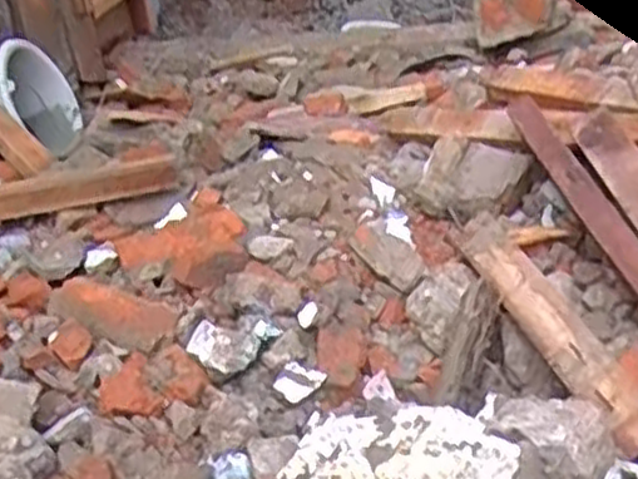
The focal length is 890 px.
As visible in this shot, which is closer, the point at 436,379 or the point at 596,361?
the point at 596,361

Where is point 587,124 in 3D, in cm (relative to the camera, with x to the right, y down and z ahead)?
(33.5, -14.3, 111.0)

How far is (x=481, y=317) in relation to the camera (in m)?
0.955

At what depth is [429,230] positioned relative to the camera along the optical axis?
1183 mm

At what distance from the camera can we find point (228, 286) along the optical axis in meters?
1.095

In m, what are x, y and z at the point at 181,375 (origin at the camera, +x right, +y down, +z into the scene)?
(-0.158, 0.156, 1.029)

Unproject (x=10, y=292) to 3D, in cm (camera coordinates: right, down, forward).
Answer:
(-38.4, 6.6, 112.2)

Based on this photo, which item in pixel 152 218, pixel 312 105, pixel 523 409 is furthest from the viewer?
pixel 312 105

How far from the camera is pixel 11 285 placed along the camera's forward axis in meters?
1.137

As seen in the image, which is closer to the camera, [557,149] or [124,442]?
[124,442]

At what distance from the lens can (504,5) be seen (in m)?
2.022

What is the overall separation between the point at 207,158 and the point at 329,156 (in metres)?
0.262

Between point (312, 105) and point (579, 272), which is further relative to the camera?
point (312, 105)

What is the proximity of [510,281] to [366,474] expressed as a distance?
0.343 m

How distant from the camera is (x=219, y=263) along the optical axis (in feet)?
3.661

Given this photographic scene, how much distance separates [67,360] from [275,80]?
1142 millimetres

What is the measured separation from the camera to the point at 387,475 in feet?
2.423

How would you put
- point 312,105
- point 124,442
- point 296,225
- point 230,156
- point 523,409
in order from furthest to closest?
point 312,105
point 230,156
point 296,225
point 124,442
point 523,409

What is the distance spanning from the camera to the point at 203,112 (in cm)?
193.8

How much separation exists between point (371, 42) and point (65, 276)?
4.038ft

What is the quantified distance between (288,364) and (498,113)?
0.518m

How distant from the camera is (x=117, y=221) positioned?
4.333 feet

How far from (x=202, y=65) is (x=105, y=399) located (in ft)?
4.483
